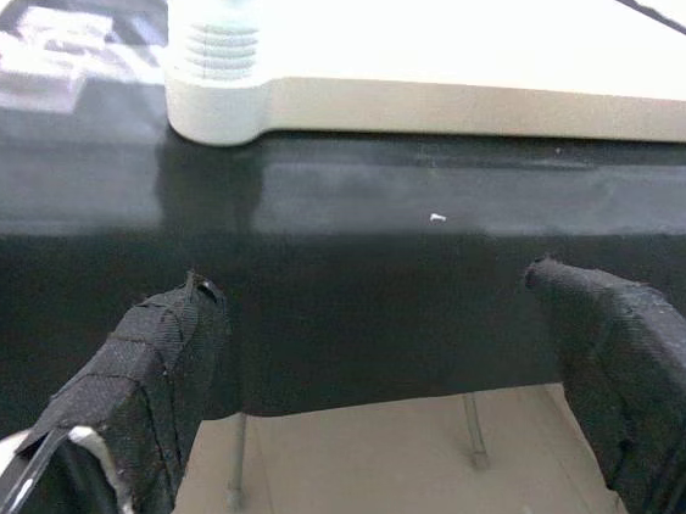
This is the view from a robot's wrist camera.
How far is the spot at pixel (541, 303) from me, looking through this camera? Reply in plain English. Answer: About 10.5 cm from the camera.
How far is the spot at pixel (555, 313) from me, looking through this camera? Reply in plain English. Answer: About 9.8 cm from the camera.
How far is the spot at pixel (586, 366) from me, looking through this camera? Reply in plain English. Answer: About 8.4 cm from the camera.
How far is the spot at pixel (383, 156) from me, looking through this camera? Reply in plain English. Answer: About 25.9 cm from the camera.
